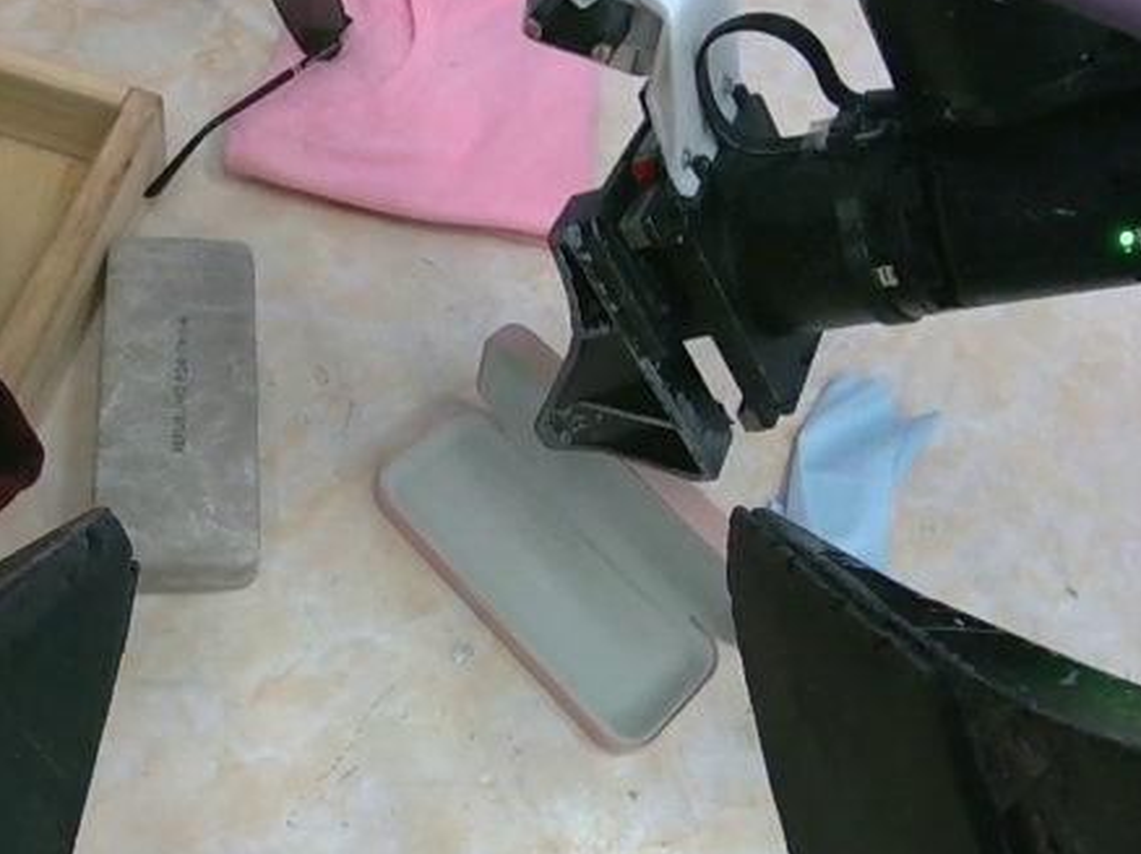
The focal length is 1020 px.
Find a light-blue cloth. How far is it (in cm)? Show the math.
Position in the image: (855, 443)
Opposite edges: (796, 443), (896, 482)
Span in pixels = sqrt((896 - 796)^2 + (482 - 443)^2) = 107 px
Actual span ≈ 5.3 cm
Distance from the camera = focal length * actual span / span in pixels = 1020 * 5.3 / 107 = 50.5 cm
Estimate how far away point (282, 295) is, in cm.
50.4
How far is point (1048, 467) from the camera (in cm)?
54.1
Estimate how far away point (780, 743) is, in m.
0.127
